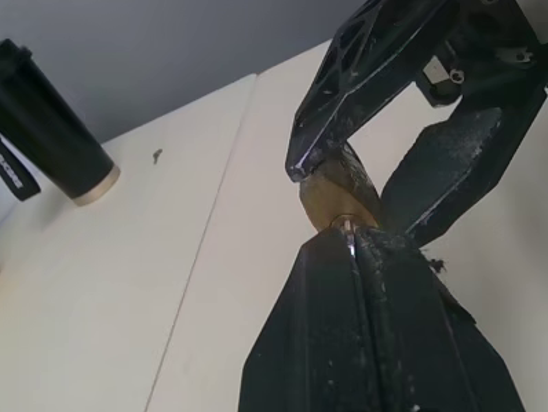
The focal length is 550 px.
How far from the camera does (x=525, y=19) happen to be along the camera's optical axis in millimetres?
128

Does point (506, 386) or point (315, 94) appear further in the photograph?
point (315, 94)

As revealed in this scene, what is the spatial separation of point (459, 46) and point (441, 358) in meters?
0.104

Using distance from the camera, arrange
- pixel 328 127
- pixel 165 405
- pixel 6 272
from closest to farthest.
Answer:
pixel 328 127 < pixel 165 405 < pixel 6 272

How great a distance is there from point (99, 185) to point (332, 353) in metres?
0.586

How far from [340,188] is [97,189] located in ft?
1.806

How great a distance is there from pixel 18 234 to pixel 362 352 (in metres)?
0.675

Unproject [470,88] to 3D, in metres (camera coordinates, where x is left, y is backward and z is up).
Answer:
(-0.054, -0.145, 0.032)

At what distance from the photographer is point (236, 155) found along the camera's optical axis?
0.520m

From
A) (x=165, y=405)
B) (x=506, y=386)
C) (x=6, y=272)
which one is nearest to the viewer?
(x=506, y=386)

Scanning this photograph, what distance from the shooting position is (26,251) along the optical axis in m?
0.610

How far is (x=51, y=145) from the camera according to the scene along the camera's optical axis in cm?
58.4

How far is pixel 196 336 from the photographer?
34.5 centimetres

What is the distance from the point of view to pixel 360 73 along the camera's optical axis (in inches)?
4.65

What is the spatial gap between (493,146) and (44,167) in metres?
0.548

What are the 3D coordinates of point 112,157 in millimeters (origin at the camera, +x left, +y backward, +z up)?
(205, -699, 61)

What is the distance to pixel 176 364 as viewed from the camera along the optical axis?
334 mm

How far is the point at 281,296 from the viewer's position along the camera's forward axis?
80mm

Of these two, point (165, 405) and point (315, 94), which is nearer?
point (315, 94)

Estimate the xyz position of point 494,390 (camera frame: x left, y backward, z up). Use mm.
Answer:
(-25, -61, -21)

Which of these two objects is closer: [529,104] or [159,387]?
[529,104]

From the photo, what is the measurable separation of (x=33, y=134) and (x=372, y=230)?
548mm

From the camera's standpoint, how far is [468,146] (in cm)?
13.0
